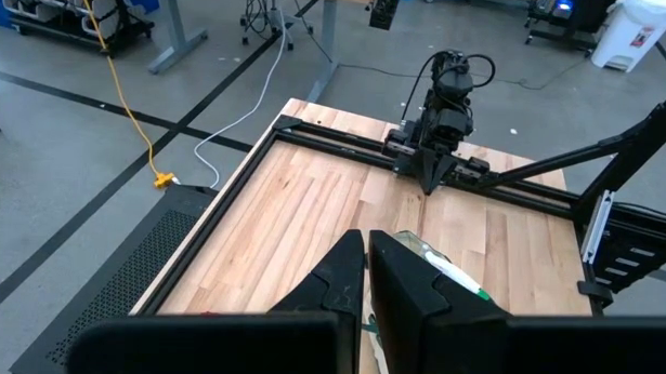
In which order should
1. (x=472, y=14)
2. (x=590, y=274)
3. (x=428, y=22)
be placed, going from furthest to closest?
(x=472, y=14), (x=428, y=22), (x=590, y=274)

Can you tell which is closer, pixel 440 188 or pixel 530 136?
pixel 440 188

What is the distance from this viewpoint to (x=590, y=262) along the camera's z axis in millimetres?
709

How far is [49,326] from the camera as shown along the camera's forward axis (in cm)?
69.8

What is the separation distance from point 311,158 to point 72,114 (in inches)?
84.34

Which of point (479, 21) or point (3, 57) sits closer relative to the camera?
point (3, 57)

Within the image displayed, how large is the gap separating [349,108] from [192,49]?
4.793ft

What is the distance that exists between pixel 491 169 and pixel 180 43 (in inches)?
104.96

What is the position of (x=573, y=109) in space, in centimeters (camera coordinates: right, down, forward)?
(191.5, -61.7, 275.5)

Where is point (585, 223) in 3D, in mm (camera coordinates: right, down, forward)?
(559, 80, 765)

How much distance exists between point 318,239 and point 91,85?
2538mm

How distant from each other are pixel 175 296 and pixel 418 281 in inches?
24.33

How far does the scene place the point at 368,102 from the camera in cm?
257.0

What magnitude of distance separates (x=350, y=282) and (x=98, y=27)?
317.1 cm

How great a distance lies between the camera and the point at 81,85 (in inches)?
95.59

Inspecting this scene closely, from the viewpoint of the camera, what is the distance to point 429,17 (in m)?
3.77

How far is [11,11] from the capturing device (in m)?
2.67

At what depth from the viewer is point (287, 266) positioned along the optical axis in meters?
0.65

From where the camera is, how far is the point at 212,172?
1.97m

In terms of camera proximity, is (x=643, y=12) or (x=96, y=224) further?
(x=643, y=12)

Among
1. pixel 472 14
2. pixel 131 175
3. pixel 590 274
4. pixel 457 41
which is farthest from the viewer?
pixel 472 14

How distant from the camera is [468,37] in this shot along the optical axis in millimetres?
3506

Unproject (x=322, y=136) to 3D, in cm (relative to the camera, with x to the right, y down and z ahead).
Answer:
(-2.8, -12.9, 90.2)
